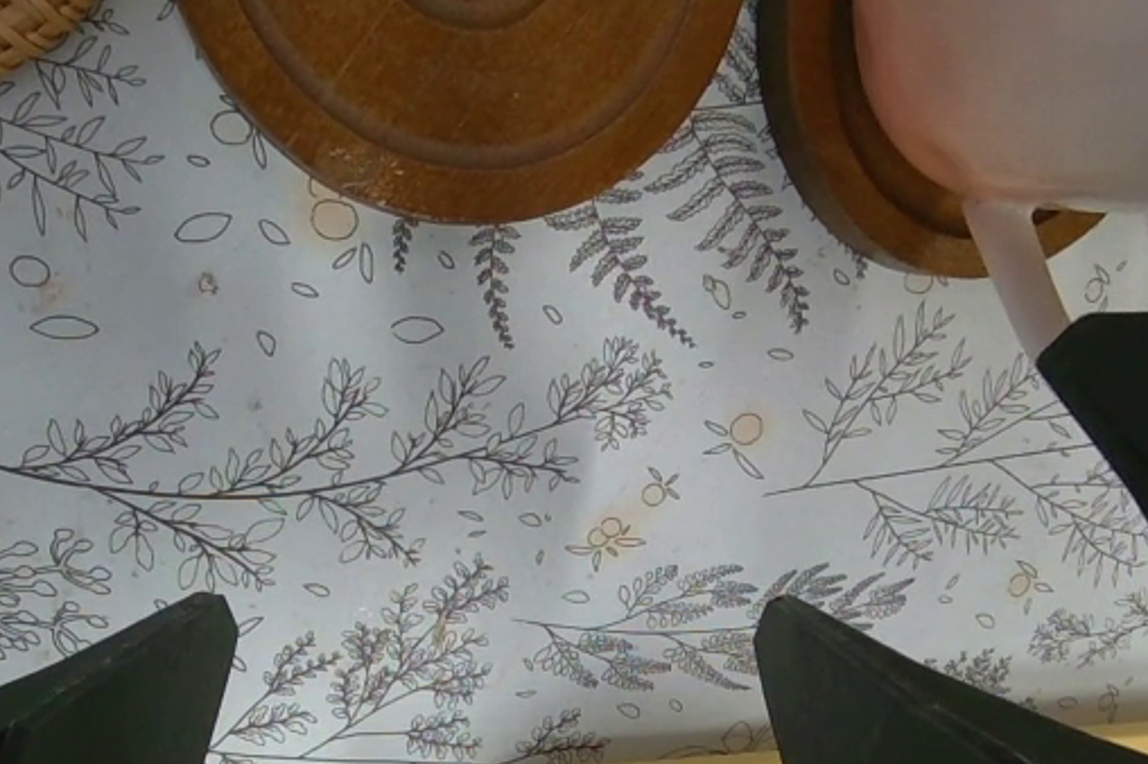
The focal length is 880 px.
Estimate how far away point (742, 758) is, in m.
0.229
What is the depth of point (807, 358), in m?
0.210
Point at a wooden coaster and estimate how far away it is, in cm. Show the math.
Location: (450, 87)
Endpoints: (227, 87), (706, 87)
Size in the image = 706 - 227 = 479 px
True size ≈ 9.0 cm
Depth = focal length * true size / size in the image = 880 * 9.0 / 479 = 16.5 cm
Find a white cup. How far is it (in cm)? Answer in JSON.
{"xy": [1038, 80], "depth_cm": 14.0}
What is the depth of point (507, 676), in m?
0.213
